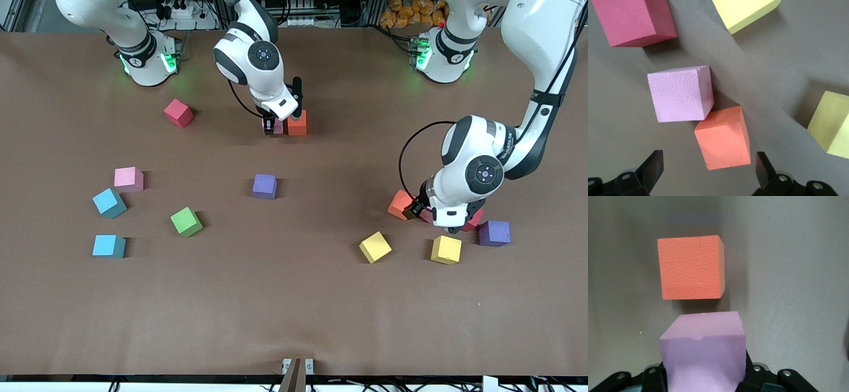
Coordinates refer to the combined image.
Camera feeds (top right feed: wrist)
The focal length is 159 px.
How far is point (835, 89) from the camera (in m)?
0.217
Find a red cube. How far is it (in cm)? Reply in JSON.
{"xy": [633, 21], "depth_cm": 16.7}
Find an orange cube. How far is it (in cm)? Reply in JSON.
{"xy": [724, 137], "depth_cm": 19.4}
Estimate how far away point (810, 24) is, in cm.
19.7
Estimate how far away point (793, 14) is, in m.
0.196
